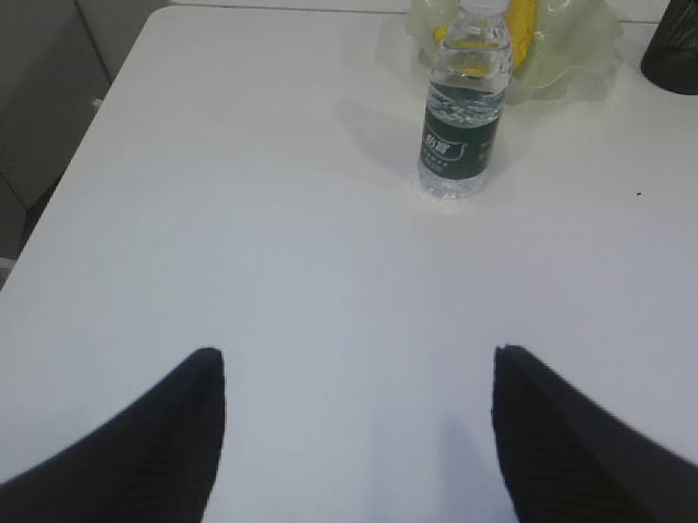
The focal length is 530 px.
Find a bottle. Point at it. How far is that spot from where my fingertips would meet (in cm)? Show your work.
Where the fingertips would meet: pixel (359, 385), depth ≈ 12.0 cm
Bottle: pixel (471, 70), depth ≈ 37.2 cm
Ahead = object depth - fingertip depth = 37.2 - 12.0 = 25.2 cm
Right of the fingertips ≈ 8.2 cm
Down from the fingertips ≈ -15.2 cm
Total distance = √(ahead² + right² + down²) = √(25.2² + 8.2² + (-15.2)²) = 30.6 cm
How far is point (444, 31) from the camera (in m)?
0.498
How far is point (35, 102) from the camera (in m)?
1.190
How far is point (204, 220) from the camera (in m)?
0.449
